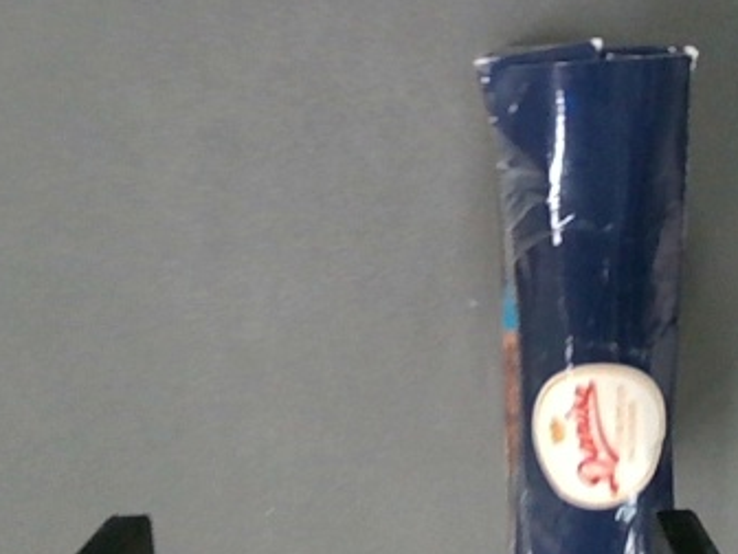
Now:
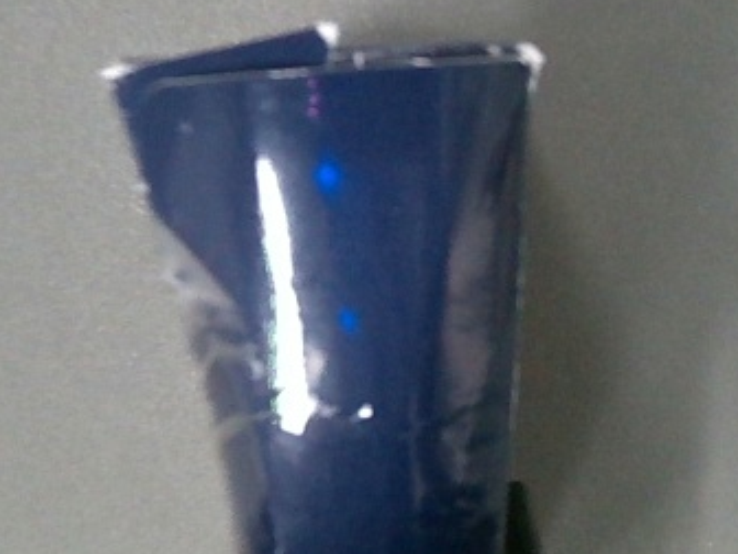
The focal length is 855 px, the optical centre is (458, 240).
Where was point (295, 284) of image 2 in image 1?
moved
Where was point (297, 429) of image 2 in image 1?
moved
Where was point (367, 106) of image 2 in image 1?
moved
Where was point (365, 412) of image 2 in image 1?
moved
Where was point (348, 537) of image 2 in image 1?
moved
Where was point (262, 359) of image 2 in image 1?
moved
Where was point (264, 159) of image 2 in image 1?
moved
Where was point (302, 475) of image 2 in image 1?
moved
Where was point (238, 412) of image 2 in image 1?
moved
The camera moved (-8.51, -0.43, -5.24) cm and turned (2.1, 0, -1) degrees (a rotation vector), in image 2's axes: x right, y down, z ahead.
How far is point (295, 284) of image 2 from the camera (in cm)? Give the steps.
In image 1: it moved, so can't triangulate
Depth ≈ 9.5 cm
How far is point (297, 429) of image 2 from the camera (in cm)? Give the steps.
In image 1: it moved, so can't triangulate
Depth ≈ 10.0 cm
